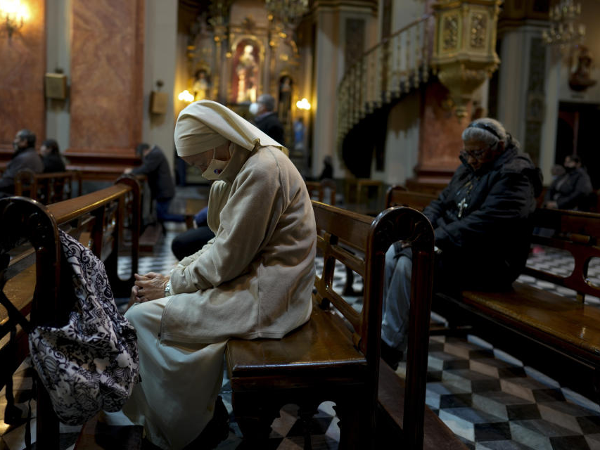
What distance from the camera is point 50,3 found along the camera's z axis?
8.31 metres

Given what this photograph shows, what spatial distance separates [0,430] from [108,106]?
6.71 m

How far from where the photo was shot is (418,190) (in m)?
9.75

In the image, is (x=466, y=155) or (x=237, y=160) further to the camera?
(x=466, y=155)

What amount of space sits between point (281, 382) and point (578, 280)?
188cm

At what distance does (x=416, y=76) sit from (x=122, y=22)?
4.82 m

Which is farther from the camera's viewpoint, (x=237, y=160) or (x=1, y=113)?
(x=1, y=113)

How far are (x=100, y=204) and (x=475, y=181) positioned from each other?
2.16 meters

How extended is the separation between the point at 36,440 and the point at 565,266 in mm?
6720

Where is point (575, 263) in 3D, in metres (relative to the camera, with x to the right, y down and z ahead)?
(1.44, 0.20, 2.86)

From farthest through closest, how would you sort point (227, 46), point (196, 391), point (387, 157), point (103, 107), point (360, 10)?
point (227, 46) > point (360, 10) > point (387, 157) > point (103, 107) > point (196, 391)

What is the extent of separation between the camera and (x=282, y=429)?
7.80ft

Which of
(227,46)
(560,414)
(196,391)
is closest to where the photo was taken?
(196,391)

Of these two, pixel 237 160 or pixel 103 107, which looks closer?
pixel 237 160

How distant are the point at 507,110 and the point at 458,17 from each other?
5.47 meters

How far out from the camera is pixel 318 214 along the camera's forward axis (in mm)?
2682

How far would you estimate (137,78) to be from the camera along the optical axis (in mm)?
8343

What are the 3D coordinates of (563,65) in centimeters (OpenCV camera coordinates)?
(746, -451, 1551)

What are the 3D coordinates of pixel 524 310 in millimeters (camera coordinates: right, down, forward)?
(1064, 405, 2596)

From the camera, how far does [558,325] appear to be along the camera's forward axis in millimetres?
2354

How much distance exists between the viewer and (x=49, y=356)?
1.45 metres

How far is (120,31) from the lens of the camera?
8075 millimetres

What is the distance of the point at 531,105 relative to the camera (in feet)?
43.0
